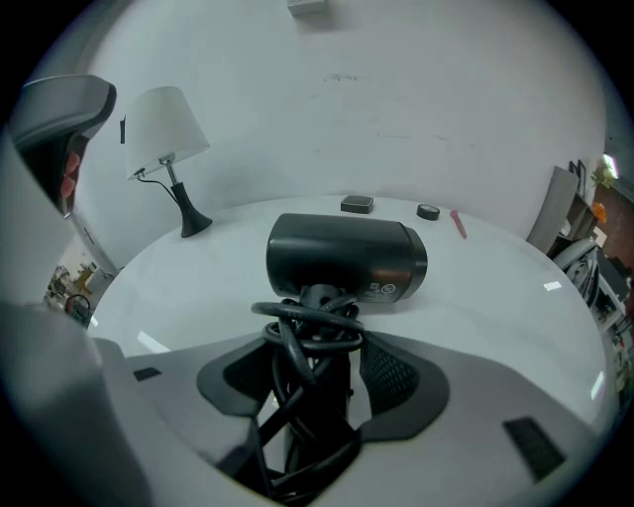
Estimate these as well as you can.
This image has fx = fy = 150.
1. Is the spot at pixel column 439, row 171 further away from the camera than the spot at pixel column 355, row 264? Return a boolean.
true
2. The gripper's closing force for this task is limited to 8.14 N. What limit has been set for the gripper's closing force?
The gripper's closing force is limited to 8.14 N.
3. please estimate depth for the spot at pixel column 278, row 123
about 31.2 cm
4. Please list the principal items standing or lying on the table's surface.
A lamp, a small dark box, a small black round object and a thin reddish object.
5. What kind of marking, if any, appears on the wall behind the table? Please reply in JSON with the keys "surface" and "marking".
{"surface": "wall", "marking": "faint dark scuffs"}
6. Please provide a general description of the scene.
The wide-angle view shows a glossy white table placed against a pale wall, with a few objects resting on it. A black cylindrical device with bundled cables occupies the centre foreground, mounted on the equipment carrying the camera. Cluttered areas of the room are partly visible at the left and right edges.
